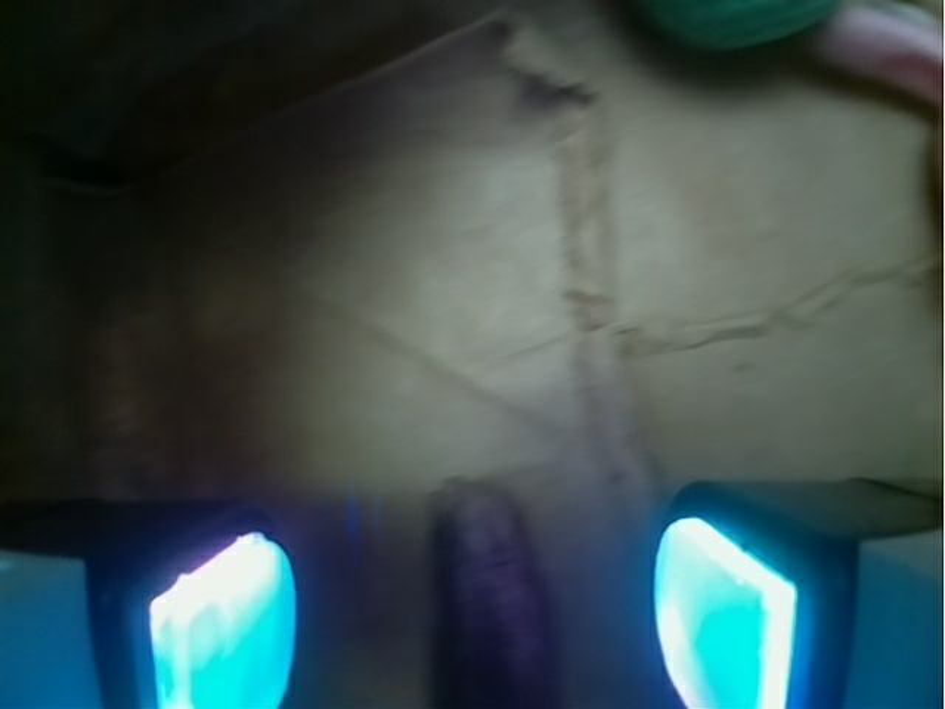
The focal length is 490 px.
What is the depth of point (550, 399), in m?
0.086
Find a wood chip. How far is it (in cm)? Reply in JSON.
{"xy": [495, 593], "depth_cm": 8.8}
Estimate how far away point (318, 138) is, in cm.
9.1
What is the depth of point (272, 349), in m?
0.097
